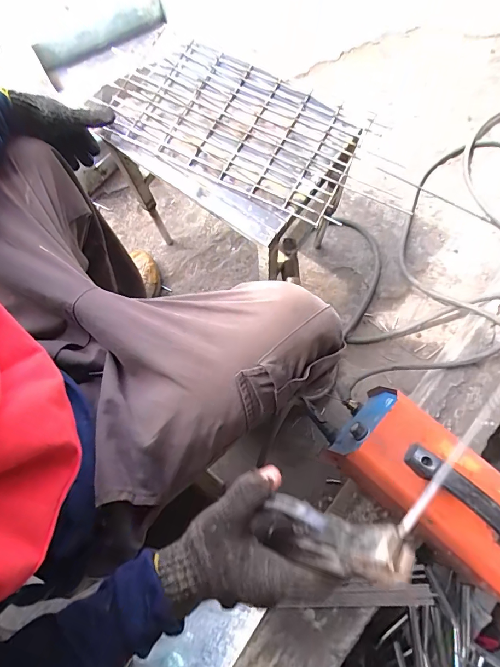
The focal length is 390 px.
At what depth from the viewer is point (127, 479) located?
40.4 centimetres

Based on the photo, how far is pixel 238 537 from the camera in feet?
1.08

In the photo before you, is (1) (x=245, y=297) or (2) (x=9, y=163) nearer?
(1) (x=245, y=297)

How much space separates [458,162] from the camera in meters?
1.07

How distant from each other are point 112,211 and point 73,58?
0.40 meters

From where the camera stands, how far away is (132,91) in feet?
2.04

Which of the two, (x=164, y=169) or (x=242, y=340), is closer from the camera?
(x=242, y=340)

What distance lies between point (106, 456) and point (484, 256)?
103.9cm

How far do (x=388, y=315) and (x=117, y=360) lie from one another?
68.1 centimetres

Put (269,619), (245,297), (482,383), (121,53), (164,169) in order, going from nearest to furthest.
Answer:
(245,297) < (164,169) < (269,619) < (482,383) < (121,53)

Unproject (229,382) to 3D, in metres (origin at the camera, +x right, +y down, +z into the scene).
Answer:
(-0.022, 0.053, 0.422)

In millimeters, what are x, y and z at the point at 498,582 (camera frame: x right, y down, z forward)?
(341, 342, 539)

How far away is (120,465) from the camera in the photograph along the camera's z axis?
410 mm

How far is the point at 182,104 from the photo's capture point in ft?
2.02

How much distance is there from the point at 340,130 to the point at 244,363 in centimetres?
41.2

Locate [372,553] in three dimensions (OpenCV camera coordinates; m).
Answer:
(0.078, 0.140, 0.249)

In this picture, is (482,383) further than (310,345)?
Yes

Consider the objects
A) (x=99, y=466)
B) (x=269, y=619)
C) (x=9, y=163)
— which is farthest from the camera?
(x=269, y=619)

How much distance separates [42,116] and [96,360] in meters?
0.35

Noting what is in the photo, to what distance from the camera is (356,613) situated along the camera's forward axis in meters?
0.69

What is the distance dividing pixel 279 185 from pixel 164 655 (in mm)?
874

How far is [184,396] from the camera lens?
16.60 inches

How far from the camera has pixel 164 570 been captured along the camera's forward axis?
1.117 feet
